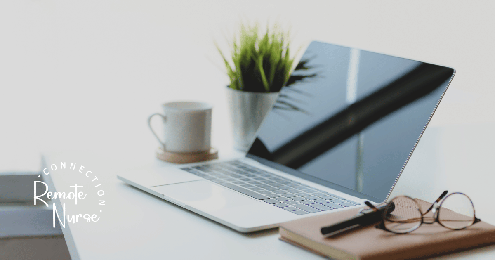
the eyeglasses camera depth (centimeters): 83.3
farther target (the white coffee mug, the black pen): white coffee mug
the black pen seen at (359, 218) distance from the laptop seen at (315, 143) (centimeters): 25.9
